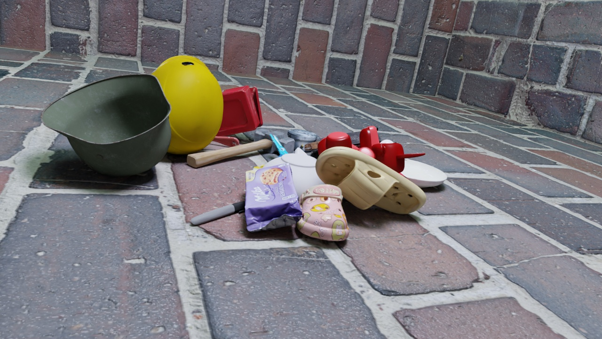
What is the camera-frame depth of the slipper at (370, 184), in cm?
85.1
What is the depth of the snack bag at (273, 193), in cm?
79.9
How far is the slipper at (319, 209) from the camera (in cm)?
79.9
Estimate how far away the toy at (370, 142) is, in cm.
92.7
